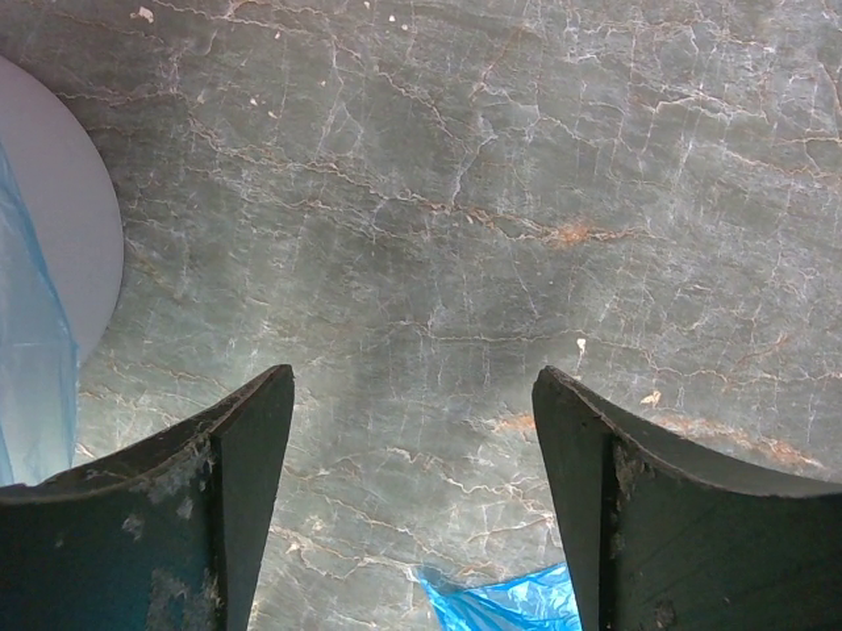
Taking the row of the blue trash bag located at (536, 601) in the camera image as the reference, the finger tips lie above it.
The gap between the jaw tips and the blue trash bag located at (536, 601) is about 8 in.
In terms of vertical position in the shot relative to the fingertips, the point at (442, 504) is further down.
